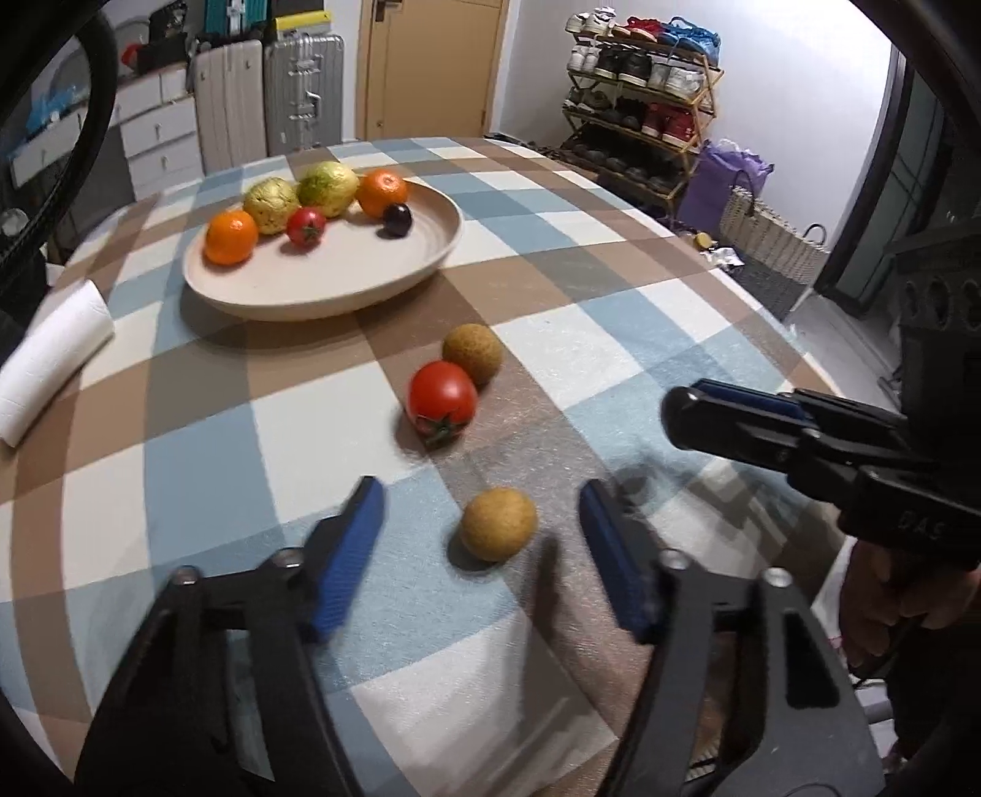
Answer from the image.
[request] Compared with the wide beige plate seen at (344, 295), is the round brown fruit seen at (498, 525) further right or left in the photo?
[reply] right
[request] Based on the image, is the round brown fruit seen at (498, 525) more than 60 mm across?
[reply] no
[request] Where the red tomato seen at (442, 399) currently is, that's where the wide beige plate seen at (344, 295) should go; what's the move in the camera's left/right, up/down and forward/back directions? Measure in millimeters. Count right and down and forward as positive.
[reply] [60, 57, -32]
